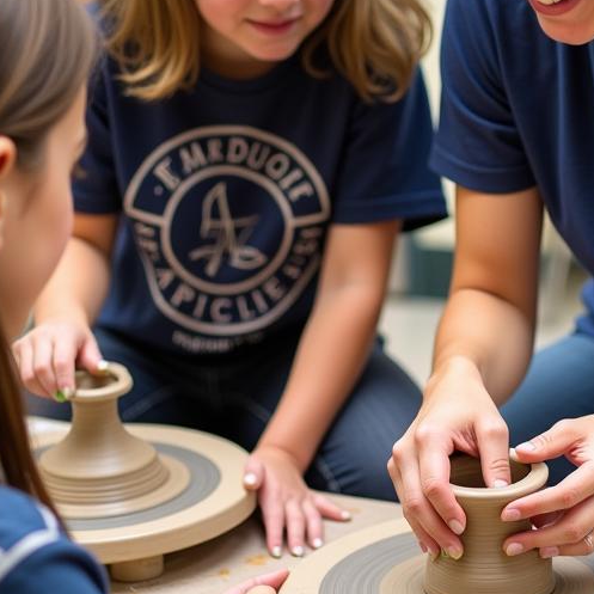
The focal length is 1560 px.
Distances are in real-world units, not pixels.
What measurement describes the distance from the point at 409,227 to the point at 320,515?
540 mm

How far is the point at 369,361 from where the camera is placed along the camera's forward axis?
212 centimetres

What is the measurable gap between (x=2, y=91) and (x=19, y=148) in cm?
5

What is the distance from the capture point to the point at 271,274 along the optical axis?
208 cm

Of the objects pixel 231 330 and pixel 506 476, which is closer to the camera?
pixel 506 476

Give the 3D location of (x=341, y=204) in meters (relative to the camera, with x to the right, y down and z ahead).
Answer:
(0.06, -0.12, 2.03)

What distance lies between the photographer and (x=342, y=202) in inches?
80.0

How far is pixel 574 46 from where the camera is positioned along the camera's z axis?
171cm

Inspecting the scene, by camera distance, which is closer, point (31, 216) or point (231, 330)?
point (31, 216)

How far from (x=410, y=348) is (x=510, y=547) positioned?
8.51 feet

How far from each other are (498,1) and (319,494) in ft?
1.93

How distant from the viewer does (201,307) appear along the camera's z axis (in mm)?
2082

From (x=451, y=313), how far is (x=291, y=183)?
354mm

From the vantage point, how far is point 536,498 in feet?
4.23

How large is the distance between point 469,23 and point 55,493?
699mm

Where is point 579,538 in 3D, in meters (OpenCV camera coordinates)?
(0.24, 0.20, 1.32)

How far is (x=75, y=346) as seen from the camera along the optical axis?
1.75 m

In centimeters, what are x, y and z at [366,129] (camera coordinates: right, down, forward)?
(9, -22, 203)

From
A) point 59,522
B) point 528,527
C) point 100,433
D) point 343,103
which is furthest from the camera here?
point 343,103

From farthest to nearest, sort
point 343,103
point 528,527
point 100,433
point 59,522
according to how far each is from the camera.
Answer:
point 343,103
point 100,433
point 528,527
point 59,522

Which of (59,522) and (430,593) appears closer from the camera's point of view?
(59,522)

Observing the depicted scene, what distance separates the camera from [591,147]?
5.65 ft

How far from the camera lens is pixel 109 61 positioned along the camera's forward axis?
80.4 inches
